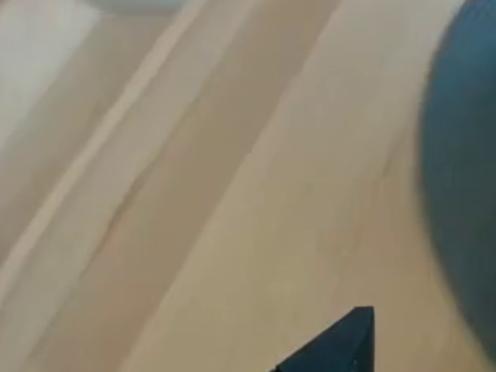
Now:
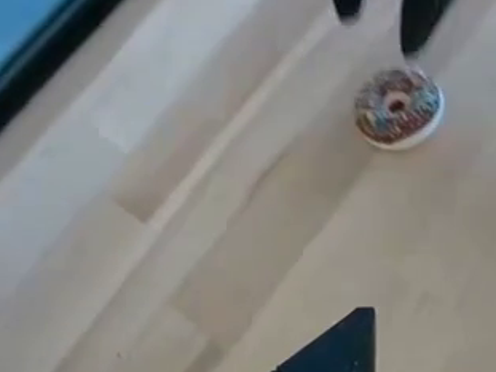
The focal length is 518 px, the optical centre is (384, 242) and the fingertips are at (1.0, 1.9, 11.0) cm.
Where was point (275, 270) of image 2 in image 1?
[141, 309]
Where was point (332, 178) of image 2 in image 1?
[190, 206]
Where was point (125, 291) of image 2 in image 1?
out of view
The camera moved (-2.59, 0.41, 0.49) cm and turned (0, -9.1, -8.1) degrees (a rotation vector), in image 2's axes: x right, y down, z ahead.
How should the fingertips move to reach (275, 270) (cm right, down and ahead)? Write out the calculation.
Same point in image 1: (141, 309)
Lens distortion: small
Without the rotation = (141, 309) rotated by (0, 9.1, 8.1) degrees = (228, 278)
Parallax in x = 228 - 275 = -47 px
Pixels from centre = 228 - 384 = -156 px
Depth = (focal length × move right - pixels from centre × move ahead) / parallax = (518 × (-2.59) - (-156) × 0.49) / (-47) = (-1341.62 - (-76.44)) / (-47) = -1265.18 / (-47) = 26.9 cm
Right of the camera = (x - centre x) × depth / focal length = (275 - 384) × 26.9 / 518 = -5.7 cm
Down from the camera = (y - centre y) × depth / focal length = (270 - 242) × 26.9 / 518 = 1.5 cm
Offset = (right, down, depth) - fingertips = (-5.7, 1.5, 26.9) - (1.0, 1.9, 11.0) = (-6.7, -0.4, 15.9) cm
If I closed now, would that point be between the fingertips? no
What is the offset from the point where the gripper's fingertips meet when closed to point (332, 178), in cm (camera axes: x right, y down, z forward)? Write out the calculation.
Same point in image 1: (190, 206)
Lens distortion: small
Without the rotation = (190, 206) rotated by (0, 9.1, 8.1) degrees = (286, 187)
Parallax in x = 286 - 332 = -46 px
Pixels from centre = 286 - 384 = -98 px
Depth = (focal length × move right - pixels from centre × move ahead) / parallax = (518 × (-2.59) - (-98) × 0.49) / (-46) = (-1341.62 - (-48.02)) / (-46) = -1293.6 / (-46) = 28.1 cm
Right of the camera = (x - centre x) × depth / focal length = (332 - 384) × 28.1 / 518 = -2.8 cm
Down from the camera = (y - centre y) × depth / focal length = (178 - 242) × 28.1 / 518 = -3.5 cm
Offset = (right, down, depth) - fingertips = (-2.8, -3.5, 28.1) - (1.0, 1.9, 11.0) = (-3.8, -5.4, 17.1) cm
If I closed now, would that point be between the fingertips? no
